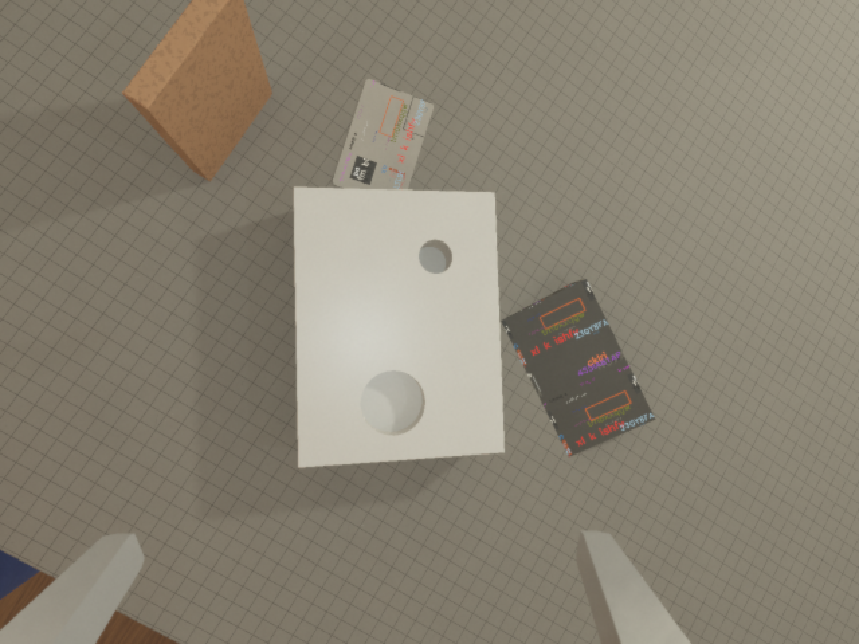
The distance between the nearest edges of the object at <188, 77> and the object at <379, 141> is 0.06 metres.
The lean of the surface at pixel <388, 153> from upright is 90°.
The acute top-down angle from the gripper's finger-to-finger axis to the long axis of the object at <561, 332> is 63°.
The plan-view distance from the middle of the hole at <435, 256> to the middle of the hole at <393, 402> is 0.10 metres.
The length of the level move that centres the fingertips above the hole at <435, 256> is 0.12 metres.
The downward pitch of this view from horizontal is 80°.
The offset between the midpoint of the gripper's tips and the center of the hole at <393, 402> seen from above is 0.03 metres.
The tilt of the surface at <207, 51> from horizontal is 90°.
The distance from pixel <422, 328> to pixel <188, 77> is 0.19 metres.
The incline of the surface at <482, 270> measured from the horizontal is 0°.
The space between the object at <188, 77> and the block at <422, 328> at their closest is 0.06 metres.
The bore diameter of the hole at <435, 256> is 0.02 metres.
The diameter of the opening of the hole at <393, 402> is 0.04 metres.
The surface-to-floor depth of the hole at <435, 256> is 0.02 metres.
